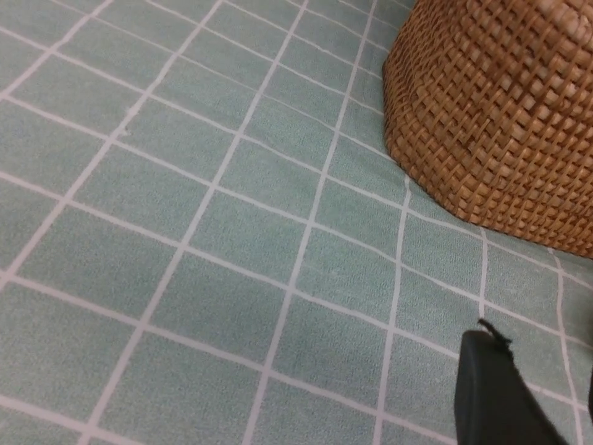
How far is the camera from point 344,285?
0.823 ft

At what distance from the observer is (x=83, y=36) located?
0.300m

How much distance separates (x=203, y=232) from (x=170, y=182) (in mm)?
30

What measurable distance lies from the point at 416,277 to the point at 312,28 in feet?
0.688

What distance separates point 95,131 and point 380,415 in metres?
0.175

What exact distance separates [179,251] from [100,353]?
0.054m

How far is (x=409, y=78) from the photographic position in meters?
0.325

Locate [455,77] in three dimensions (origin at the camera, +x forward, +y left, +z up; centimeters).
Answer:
(28.5, -8.2, 7.5)

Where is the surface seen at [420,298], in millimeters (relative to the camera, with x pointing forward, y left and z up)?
(262, -59, -36)

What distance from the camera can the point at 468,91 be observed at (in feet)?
0.920

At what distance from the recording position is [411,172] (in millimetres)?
318

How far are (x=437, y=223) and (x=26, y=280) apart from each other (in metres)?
0.199

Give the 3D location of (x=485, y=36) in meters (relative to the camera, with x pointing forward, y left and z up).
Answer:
(0.268, -0.092, 0.090)

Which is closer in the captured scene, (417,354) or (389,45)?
(417,354)

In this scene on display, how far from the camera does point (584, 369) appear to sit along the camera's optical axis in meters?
0.268

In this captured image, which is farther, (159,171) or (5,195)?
(159,171)

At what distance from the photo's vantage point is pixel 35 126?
0.250 m

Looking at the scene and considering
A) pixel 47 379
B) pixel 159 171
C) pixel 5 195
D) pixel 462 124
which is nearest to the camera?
pixel 47 379

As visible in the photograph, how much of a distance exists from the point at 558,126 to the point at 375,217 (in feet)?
0.322

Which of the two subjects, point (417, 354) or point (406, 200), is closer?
point (417, 354)

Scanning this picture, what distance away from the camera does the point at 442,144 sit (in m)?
0.298

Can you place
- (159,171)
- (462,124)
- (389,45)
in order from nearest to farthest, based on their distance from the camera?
(159,171) → (462,124) → (389,45)

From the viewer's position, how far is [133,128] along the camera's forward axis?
270mm
